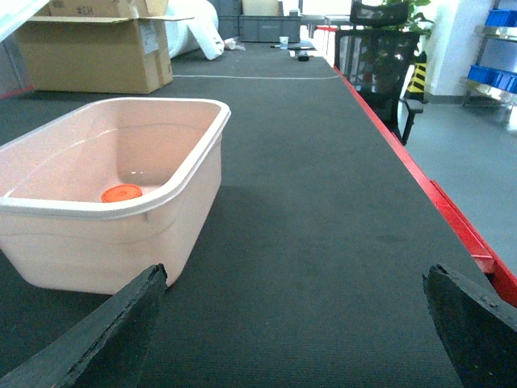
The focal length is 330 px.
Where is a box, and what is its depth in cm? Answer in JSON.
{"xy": [194, 153], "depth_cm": 34.6}
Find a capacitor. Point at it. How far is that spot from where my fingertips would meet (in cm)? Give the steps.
Where the fingertips would meet: pixel (293, 275), depth ≈ 10.1 cm
Capacitor: pixel (122, 192), depth ≈ 40.2 cm
Forward = object depth - fingertip depth = 40.2 - 10.1 = 30.1 cm
Right of the fingertips ≈ -18.5 cm
Down from the fingertips ≈ -3.4 cm
Straight-line distance = sqrt(forward^2 + right^2 + down^2) = sqrt(30.1^2 + (-18.5)^2 + (-3.4)^2) = 35.5 cm
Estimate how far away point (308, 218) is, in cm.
51.5
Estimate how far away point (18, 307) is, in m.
0.362
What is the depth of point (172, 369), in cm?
30.6
